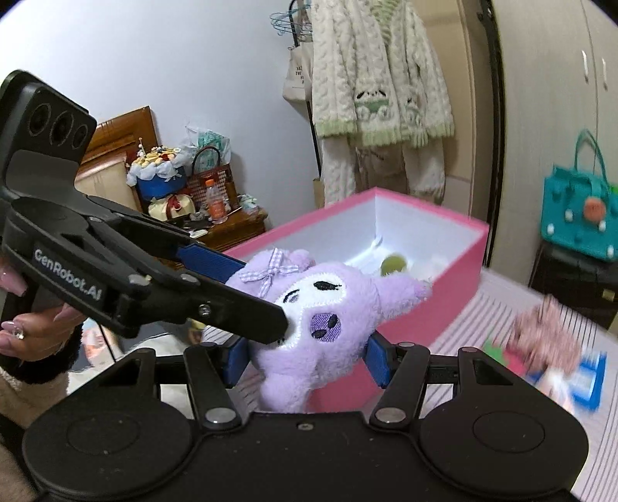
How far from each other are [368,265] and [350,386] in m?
0.264

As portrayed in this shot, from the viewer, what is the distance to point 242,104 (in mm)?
1204

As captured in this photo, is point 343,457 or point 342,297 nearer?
point 343,457

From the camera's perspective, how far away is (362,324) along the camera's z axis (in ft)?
0.414

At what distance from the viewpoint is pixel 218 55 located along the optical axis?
1.019 metres

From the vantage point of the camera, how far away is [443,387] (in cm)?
26.2

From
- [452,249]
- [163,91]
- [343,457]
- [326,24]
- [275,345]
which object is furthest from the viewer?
[163,91]

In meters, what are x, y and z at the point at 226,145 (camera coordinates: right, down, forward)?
(-0.352, -0.550, 1.168)

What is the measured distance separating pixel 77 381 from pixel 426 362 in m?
0.888

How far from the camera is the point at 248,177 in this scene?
1.394 m

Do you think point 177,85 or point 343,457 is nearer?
point 343,457

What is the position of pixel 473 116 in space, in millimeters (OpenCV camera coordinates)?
(672, -603, 885)

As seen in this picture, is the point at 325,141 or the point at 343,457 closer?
the point at 343,457

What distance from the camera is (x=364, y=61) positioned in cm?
74.1

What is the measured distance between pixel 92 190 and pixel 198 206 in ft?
1.581

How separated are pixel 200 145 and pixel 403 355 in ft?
4.040

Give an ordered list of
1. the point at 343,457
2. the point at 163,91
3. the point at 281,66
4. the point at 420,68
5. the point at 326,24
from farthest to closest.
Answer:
the point at 281,66, the point at 163,91, the point at 420,68, the point at 326,24, the point at 343,457

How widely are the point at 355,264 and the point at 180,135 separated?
1099 millimetres

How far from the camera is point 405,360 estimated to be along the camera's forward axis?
0.285 ft

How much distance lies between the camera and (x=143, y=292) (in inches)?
3.04

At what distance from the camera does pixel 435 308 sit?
26.9 centimetres

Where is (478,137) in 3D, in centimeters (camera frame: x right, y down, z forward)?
(71.6, -54.0, 93.9)

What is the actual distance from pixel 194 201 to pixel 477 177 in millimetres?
1218
